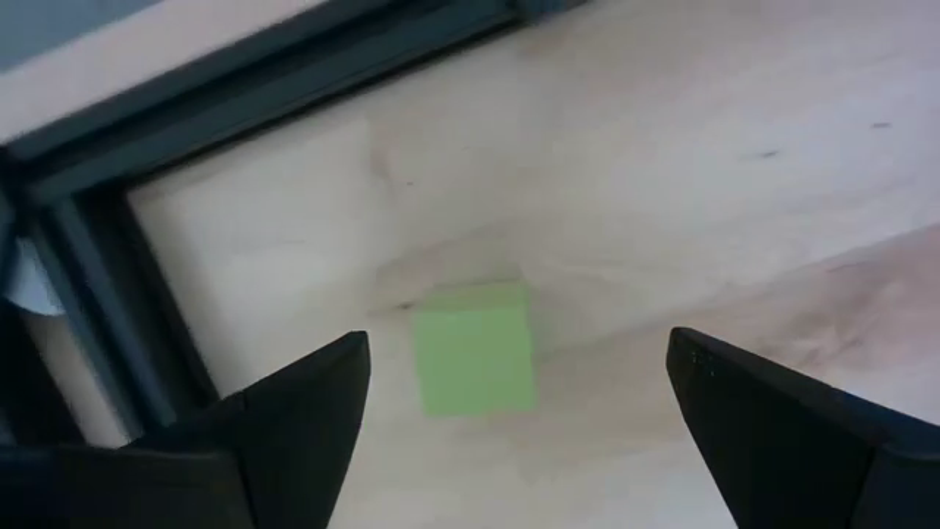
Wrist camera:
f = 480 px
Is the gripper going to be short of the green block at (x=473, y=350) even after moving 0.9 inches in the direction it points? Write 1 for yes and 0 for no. 0
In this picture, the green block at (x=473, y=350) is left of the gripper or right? Left, as far as I can tell.
